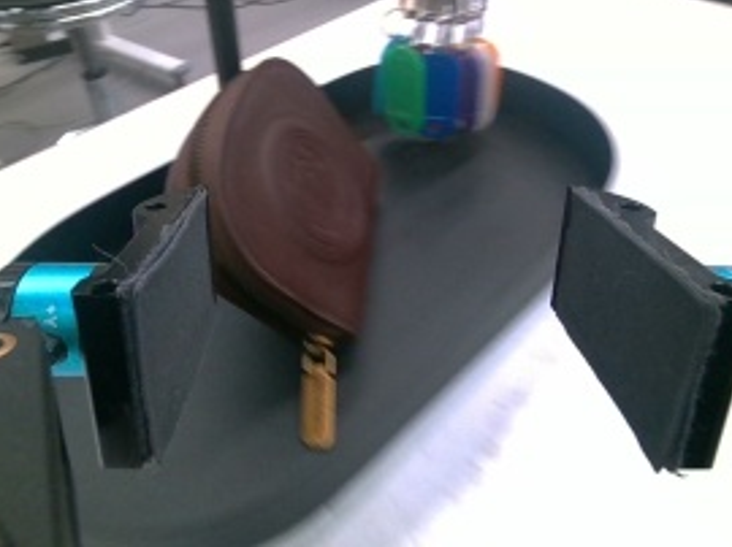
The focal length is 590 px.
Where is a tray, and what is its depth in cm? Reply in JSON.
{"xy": [234, 486], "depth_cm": 18.6}
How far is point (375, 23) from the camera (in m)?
0.46
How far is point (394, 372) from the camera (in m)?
0.21
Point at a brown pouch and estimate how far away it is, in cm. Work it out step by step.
Location: (283, 166)
Opposite edges: (227, 86), (352, 336)
Size in pixels = sqrt((352 - 227)**2 + (336 - 86)**2) = 280 px
Real size ~ 9.9 cm
Distance = focal length * real size / size in pixels = 590 * 9.9 / 280 = 20.9 cm
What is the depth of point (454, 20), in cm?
27.5
